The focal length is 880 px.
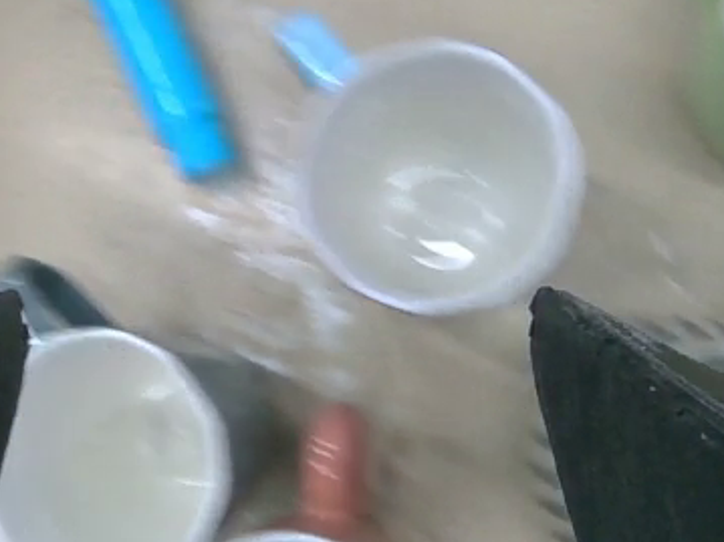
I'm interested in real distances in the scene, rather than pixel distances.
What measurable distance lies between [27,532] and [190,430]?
59 mm

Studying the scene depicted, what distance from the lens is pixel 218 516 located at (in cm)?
26.3

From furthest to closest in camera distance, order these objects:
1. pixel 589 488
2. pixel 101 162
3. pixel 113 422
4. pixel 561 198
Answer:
pixel 101 162 > pixel 113 422 > pixel 561 198 > pixel 589 488

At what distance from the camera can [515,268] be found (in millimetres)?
255

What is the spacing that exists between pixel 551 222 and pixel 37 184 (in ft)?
0.811

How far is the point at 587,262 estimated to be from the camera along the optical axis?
362mm

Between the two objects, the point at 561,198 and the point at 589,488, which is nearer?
the point at 589,488

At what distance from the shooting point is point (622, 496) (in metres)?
0.117

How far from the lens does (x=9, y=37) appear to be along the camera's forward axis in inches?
15.69

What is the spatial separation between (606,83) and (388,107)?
131 millimetres

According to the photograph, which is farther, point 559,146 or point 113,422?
point 113,422

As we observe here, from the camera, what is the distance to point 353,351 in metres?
0.370

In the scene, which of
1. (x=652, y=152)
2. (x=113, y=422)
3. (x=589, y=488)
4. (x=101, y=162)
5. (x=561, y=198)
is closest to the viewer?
(x=589, y=488)

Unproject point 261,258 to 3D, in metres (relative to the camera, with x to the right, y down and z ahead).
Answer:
(-0.044, -0.006, 0.377)

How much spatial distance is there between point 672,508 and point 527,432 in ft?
0.859

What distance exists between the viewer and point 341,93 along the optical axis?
26.6 cm

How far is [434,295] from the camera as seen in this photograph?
0.260 metres

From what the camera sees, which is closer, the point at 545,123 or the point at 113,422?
the point at 545,123

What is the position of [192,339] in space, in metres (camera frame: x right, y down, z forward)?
(-0.074, 0.029, 0.378)

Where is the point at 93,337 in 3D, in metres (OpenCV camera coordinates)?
(-0.083, 0.020, 0.267)

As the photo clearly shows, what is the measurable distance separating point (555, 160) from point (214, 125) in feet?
0.527

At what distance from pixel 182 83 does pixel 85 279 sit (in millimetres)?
99

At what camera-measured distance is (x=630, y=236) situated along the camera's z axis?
1.186ft
